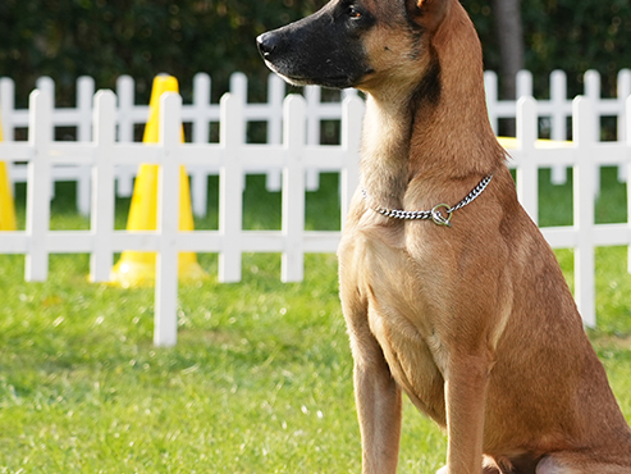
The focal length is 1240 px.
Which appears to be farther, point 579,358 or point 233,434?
point 233,434

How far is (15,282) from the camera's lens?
7.67m

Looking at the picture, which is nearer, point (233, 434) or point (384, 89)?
point (384, 89)

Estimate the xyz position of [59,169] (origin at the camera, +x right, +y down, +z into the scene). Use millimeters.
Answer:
(-2163, -572, 10681)

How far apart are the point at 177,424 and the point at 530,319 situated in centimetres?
223

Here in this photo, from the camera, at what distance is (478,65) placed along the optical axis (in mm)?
3267

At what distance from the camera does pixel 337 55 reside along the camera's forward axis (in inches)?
120

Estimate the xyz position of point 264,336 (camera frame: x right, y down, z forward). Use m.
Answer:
(-0.26, 0.51, 6.45)

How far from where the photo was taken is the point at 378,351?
129 inches

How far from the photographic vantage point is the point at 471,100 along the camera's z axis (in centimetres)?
321

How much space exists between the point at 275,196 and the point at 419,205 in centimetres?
825

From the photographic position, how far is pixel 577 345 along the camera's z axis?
10.8 feet

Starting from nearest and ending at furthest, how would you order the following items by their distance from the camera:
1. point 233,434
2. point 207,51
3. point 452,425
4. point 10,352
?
point 452,425, point 233,434, point 10,352, point 207,51

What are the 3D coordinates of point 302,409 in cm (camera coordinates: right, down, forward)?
(-5, 72, 526)

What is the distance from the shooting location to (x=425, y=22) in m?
3.07

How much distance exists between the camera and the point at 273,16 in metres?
12.1

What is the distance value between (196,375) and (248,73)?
22.8 ft

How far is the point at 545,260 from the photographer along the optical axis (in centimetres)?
331

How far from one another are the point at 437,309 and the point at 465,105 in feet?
1.78

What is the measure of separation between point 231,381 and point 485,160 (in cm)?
278

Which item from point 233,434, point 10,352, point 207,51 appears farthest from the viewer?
point 207,51

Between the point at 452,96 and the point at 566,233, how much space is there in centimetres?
344

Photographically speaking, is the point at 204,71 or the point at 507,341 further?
the point at 204,71
